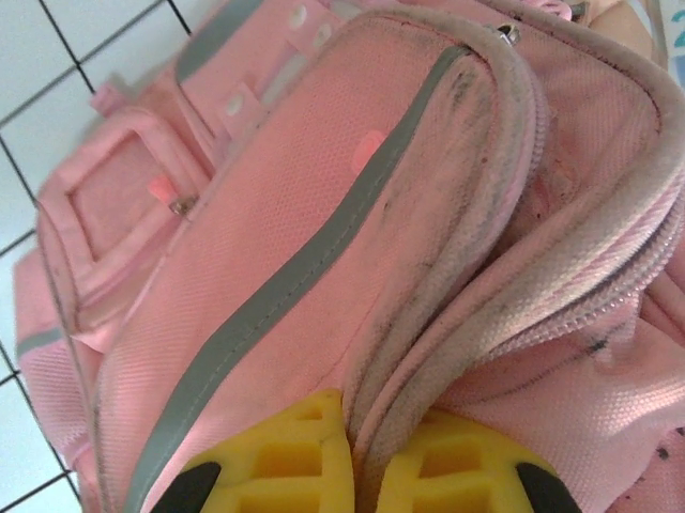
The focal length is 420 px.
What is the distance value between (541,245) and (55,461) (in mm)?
458

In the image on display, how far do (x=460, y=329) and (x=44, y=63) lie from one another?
45.2 cm

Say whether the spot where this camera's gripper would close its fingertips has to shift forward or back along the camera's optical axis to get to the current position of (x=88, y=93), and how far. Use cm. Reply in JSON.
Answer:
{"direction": "forward", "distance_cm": 27.2}

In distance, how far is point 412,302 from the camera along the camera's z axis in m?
0.082

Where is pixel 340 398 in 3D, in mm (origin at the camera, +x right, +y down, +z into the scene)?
(0, 28, 85)

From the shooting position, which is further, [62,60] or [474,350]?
[62,60]

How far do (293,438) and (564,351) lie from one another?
55mm

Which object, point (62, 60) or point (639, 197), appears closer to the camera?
point (639, 197)

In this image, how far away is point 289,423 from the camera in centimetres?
7.5

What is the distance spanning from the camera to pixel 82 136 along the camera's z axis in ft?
1.205

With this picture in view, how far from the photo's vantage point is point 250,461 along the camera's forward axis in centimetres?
6.4

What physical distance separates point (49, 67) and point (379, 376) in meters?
0.439

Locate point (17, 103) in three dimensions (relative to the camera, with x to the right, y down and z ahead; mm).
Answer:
(-291, -141, 378)

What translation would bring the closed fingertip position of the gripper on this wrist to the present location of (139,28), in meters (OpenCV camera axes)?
(-0.173, -0.231, 0.264)

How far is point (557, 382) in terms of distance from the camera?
3.28 inches

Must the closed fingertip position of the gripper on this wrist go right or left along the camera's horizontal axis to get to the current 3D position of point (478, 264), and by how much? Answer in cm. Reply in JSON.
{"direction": "right", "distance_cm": 2.5}

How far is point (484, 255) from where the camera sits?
8.0 centimetres

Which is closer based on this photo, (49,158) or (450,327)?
(450,327)

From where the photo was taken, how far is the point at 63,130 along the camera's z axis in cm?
37.1

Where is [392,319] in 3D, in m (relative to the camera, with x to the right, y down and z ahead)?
(0.010, 0.012, 0.083)

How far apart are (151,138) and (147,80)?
0.079 m

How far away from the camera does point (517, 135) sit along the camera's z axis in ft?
0.261

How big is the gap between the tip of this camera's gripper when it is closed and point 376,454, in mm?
29

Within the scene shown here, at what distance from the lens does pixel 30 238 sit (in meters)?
0.377

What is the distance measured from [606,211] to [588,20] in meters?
0.279
